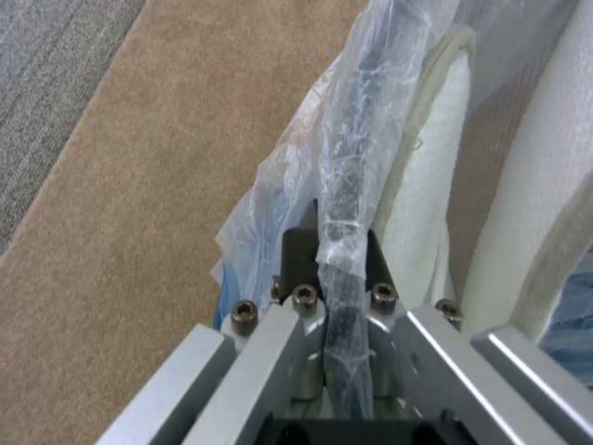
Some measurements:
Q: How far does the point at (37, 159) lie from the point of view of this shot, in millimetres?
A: About 434 mm from the camera.
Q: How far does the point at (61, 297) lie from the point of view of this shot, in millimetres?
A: About 376 mm from the camera.
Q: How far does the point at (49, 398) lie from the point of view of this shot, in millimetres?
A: About 339 mm from the camera.
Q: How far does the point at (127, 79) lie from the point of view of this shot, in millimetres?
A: About 501 mm from the camera.
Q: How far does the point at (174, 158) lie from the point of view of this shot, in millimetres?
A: About 465 mm from the camera.
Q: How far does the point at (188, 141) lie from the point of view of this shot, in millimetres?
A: About 479 mm from the camera.
